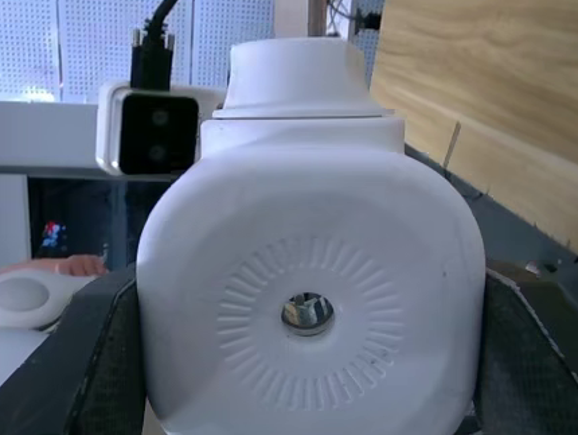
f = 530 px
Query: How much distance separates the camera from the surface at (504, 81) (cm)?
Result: Approx. 43.6 cm.
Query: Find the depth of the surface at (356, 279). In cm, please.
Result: Approx. 8.5 cm.
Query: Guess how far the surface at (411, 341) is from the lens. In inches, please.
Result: Approx. 3.4 in.
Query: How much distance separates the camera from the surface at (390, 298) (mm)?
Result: Approx. 85 mm.
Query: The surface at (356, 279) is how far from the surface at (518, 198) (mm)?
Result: Approx. 372 mm.
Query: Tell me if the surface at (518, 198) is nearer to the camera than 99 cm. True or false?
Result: True.
